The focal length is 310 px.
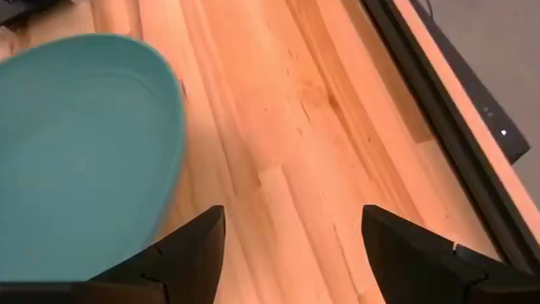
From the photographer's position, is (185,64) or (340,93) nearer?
(340,93)

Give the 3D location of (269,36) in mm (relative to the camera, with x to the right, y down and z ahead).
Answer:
(-1, -123, 339)

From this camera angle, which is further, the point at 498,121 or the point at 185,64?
the point at 185,64

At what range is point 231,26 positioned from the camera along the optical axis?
354 mm

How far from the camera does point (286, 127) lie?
0.302 meters

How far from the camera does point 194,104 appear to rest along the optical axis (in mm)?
334

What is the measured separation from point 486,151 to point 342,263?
141 mm

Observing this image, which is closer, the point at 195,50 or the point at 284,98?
the point at 284,98

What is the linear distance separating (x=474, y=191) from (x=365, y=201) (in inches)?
3.22

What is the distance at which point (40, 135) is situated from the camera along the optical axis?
9.63 inches

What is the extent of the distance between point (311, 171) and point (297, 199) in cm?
2.8

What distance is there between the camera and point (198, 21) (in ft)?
1.206

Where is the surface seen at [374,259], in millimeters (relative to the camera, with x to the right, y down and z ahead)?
(32, 34, 97)

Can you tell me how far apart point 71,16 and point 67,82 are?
0.785 feet

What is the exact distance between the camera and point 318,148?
11.36 inches

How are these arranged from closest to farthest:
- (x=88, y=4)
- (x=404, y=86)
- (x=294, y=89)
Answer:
(x=404, y=86) → (x=294, y=89) → (x=88, y=4)

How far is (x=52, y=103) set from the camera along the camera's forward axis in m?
0.247

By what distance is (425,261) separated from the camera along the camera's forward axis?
0.071 m

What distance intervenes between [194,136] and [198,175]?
42 millimetres

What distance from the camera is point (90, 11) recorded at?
415 mm

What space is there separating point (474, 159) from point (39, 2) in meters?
0.526

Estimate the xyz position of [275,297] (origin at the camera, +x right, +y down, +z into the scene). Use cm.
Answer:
(0.4, 12.1, 25.6)

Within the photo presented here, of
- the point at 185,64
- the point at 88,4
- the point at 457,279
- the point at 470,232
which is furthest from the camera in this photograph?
the point at 88,4
